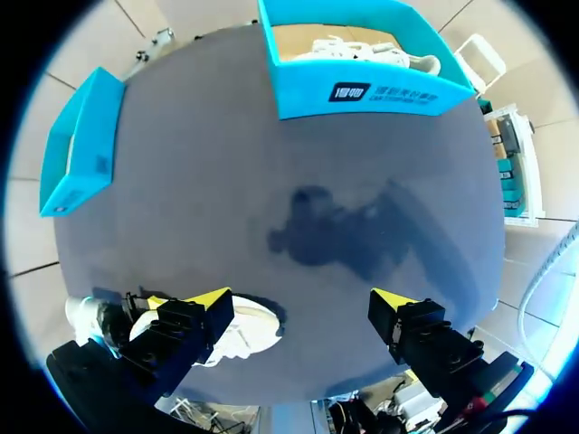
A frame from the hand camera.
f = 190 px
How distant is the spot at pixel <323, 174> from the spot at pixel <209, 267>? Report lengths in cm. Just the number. 25.0
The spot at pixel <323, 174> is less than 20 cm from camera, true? no
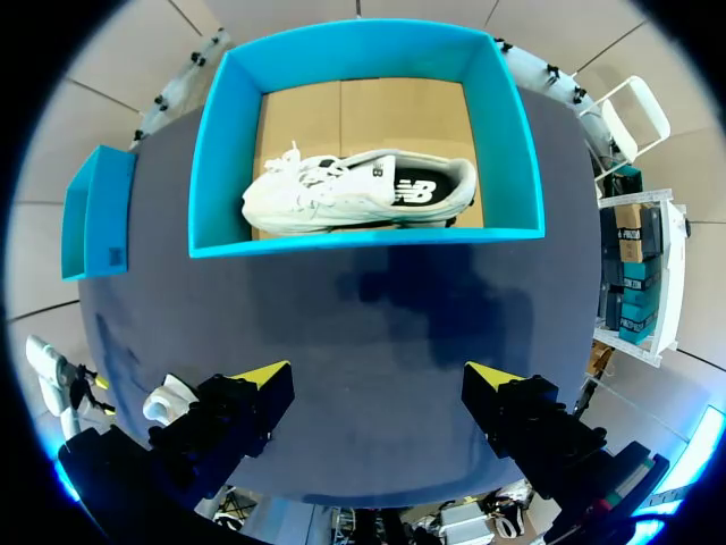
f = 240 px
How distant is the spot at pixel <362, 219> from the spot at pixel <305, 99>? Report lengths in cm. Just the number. 26.7
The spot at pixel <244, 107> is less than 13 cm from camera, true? no
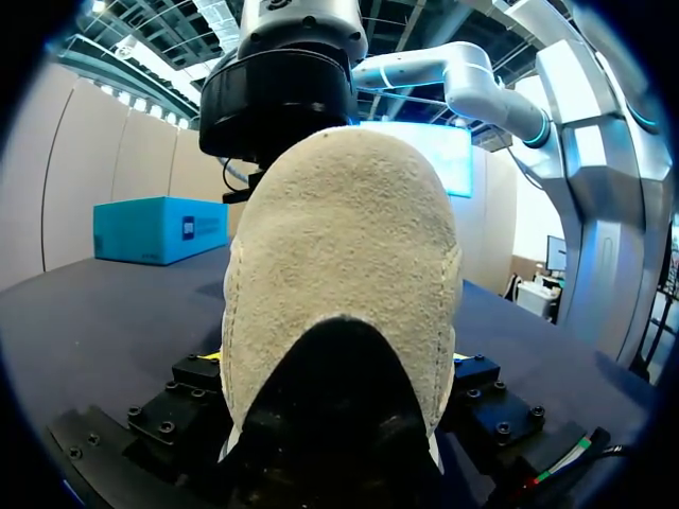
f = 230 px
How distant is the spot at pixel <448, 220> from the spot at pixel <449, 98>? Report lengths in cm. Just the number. 45.9
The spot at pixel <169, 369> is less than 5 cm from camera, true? no
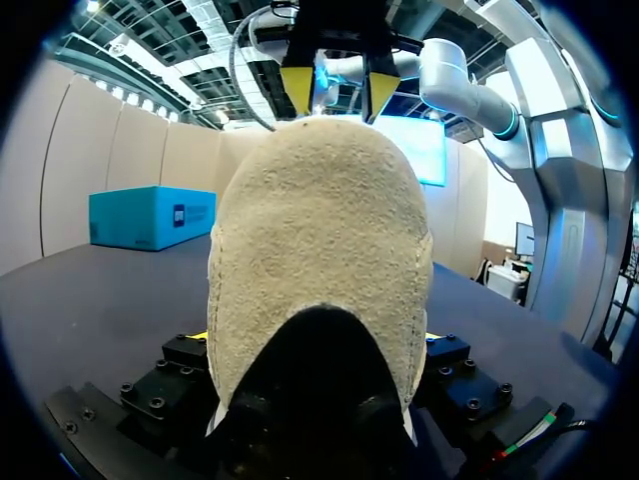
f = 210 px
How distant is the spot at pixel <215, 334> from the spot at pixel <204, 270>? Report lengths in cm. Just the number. 27.6
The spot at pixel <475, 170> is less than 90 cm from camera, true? no
